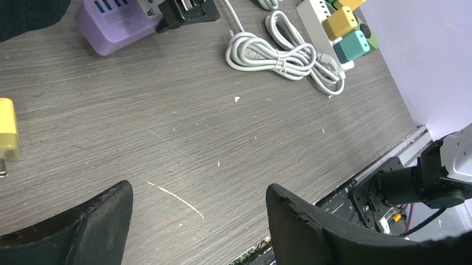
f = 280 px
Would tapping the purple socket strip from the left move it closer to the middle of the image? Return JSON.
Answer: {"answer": "yes"}
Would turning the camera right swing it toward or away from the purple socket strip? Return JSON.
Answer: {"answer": "away from"}
